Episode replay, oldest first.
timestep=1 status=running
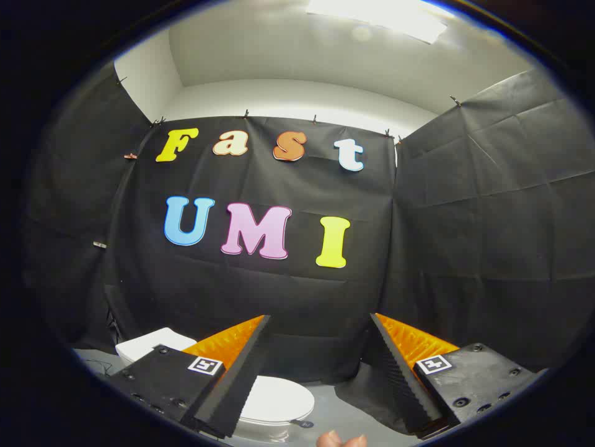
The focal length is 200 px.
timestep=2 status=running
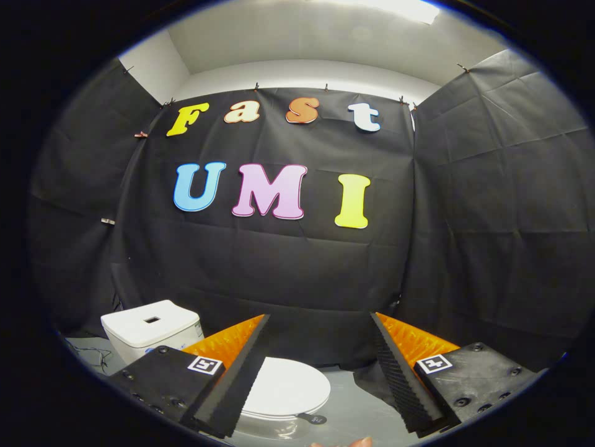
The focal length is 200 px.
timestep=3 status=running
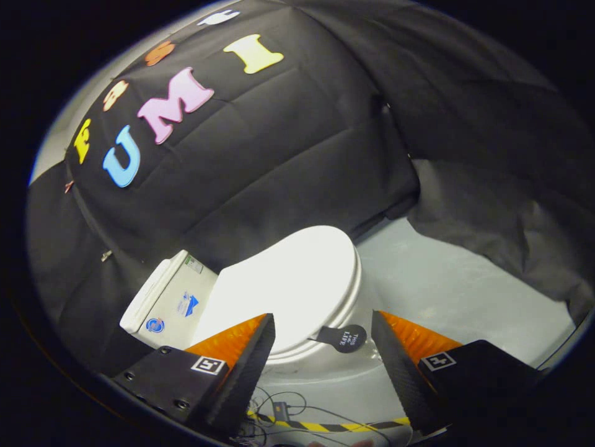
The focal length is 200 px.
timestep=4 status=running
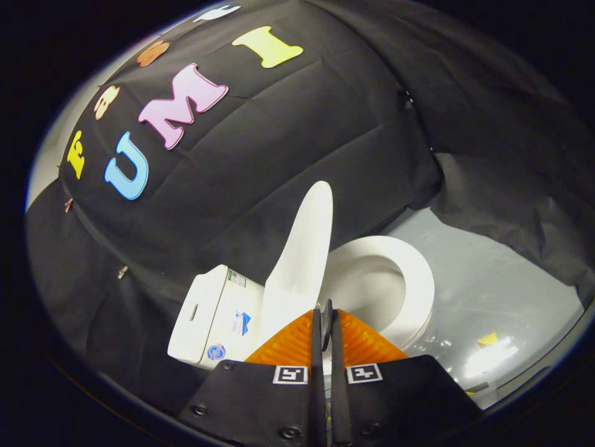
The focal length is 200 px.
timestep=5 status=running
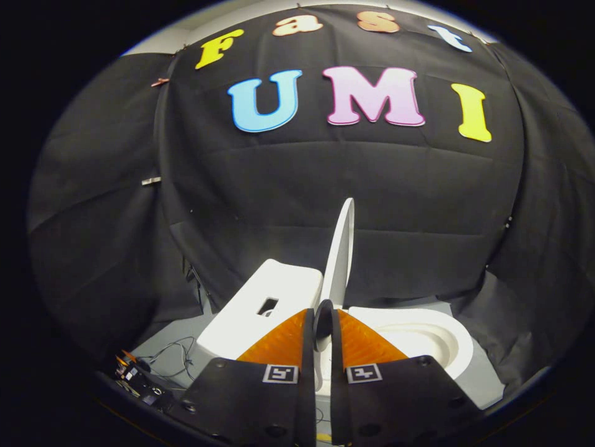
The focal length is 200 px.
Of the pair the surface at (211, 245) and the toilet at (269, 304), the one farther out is the surface at (211, 245).
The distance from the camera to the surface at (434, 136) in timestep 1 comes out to 0.868m.
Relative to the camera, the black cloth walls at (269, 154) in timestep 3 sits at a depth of 0.734m.
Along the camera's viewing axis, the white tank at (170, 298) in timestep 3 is 0.426m out.
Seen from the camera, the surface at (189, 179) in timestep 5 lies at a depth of 0.935m.
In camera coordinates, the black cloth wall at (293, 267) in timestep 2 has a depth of 0.920m.
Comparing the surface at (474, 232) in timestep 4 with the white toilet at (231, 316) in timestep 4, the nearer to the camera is the white toilet at (231, 316) in timestep 4.
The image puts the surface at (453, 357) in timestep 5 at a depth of 0.280m.
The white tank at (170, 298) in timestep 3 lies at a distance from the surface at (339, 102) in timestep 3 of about 0.912m.
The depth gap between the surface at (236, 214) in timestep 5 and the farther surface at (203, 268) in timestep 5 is 0.150m.
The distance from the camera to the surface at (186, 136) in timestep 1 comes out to 1.186m.
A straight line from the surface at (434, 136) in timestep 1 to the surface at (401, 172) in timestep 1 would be 0.356m long.
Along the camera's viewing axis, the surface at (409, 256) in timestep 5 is 0.784m out.
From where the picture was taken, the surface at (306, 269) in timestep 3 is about 0.343m away.
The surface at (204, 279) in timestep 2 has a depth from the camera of 0.930m.
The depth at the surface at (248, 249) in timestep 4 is 0.949m.
